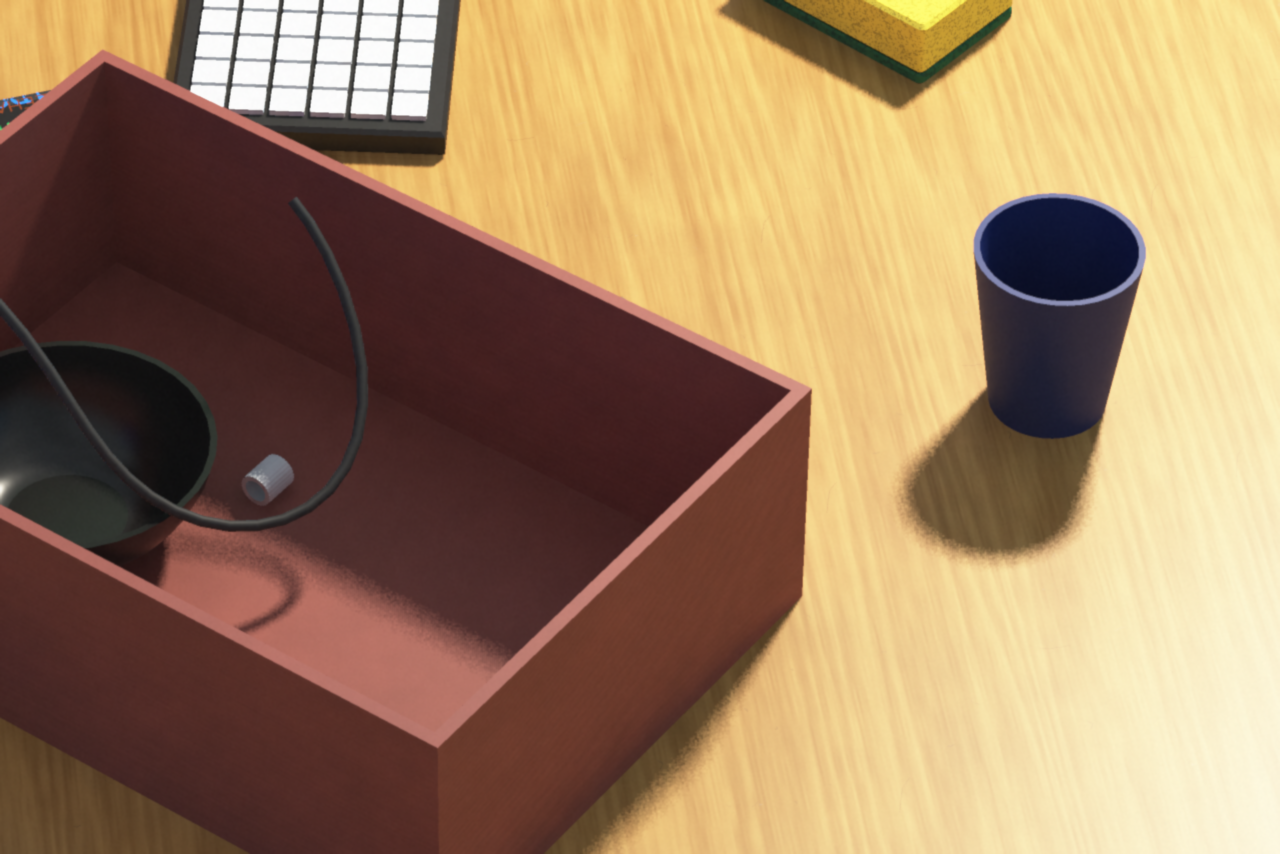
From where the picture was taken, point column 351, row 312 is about 2.53 m away.
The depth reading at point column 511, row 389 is 2.56 m.
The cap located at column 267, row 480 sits 2.56 m from the camera.
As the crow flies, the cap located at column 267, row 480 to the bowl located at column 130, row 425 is 0.07 m.
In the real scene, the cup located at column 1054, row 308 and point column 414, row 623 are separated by 0.31 m, point to point.
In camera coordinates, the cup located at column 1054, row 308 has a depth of 2.54 m.
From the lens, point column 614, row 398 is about 2.52 m away.
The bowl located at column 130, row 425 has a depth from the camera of 2.58 m.
